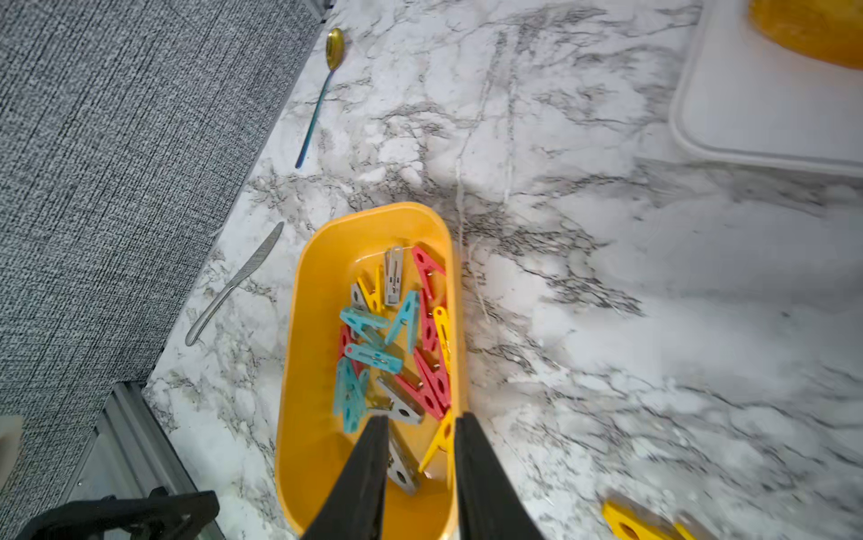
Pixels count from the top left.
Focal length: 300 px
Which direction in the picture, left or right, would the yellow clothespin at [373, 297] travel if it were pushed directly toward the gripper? Right.
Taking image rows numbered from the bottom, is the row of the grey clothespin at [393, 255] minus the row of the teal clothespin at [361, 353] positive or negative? Positive.
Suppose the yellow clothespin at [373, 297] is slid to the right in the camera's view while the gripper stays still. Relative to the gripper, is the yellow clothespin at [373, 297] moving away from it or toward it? Toward it.
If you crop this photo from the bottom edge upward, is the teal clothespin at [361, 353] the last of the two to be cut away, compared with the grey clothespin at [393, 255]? No.
